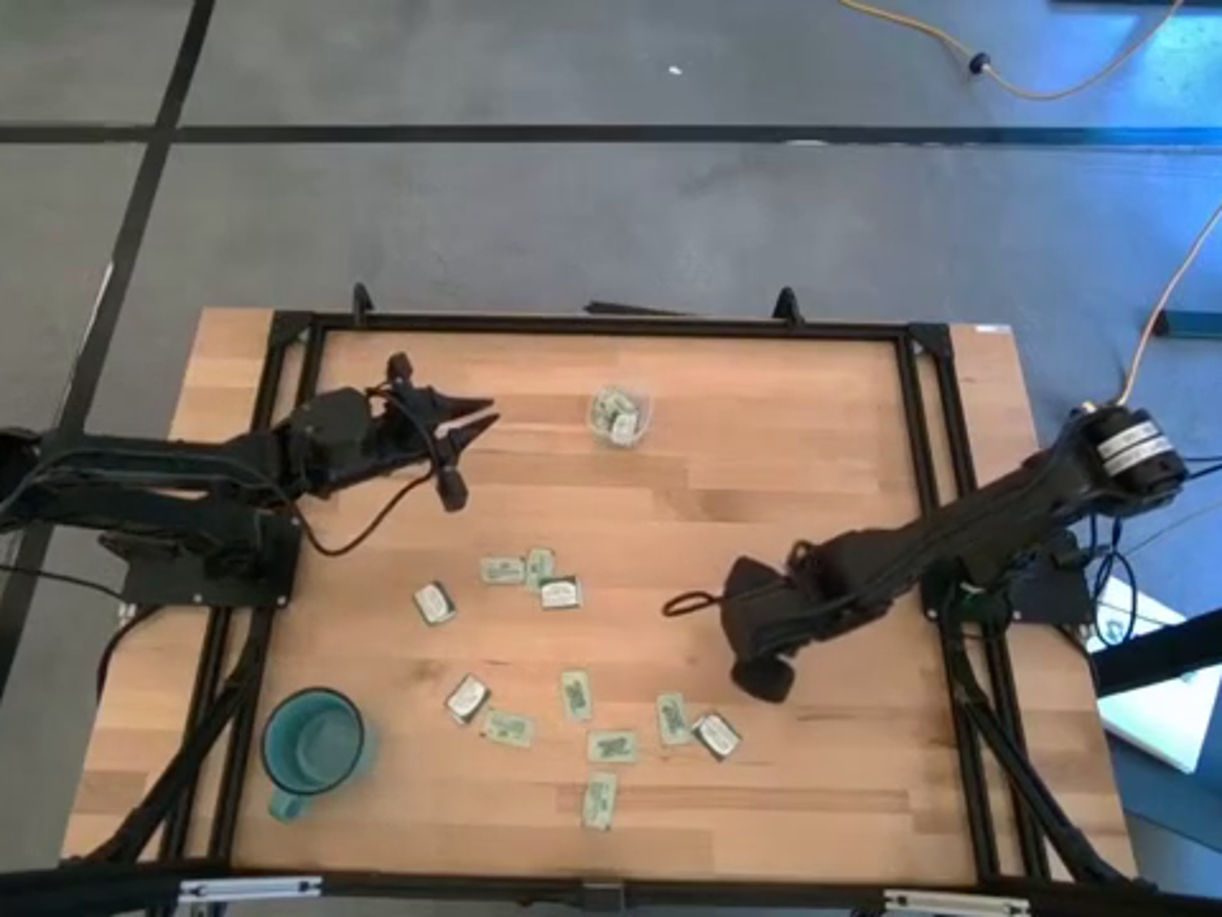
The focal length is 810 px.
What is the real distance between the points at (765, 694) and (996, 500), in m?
0.317
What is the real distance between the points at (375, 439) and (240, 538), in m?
0.206
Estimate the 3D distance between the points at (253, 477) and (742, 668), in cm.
53.7
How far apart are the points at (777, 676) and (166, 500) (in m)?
0.678
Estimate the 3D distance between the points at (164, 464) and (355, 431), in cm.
18.0
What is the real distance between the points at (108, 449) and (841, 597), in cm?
68.0
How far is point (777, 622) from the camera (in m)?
0.763
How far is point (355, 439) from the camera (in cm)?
78.2
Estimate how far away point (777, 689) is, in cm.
85.4
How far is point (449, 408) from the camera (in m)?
0.906
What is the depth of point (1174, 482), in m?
0.671
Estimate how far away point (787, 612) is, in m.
0.758
